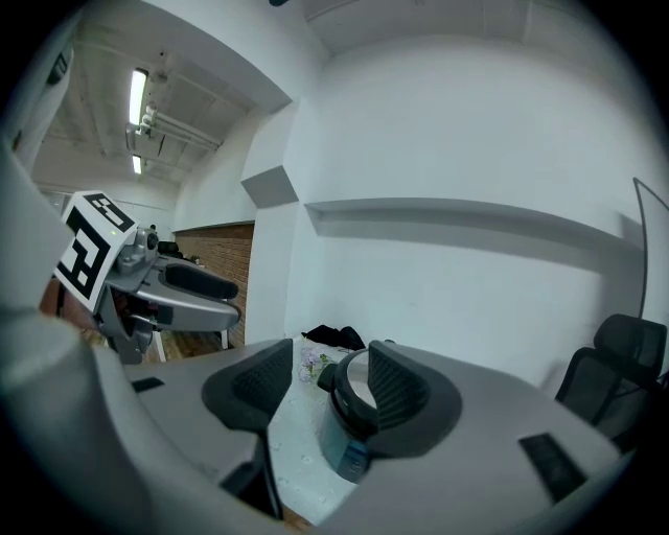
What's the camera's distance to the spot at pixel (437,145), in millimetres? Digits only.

484

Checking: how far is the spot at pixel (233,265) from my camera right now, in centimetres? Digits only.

148.6

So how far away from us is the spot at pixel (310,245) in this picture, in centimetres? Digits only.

90.0

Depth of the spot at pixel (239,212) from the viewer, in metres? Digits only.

1.225

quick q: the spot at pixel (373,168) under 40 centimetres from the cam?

no

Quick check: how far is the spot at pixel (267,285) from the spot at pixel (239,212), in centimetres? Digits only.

79.6

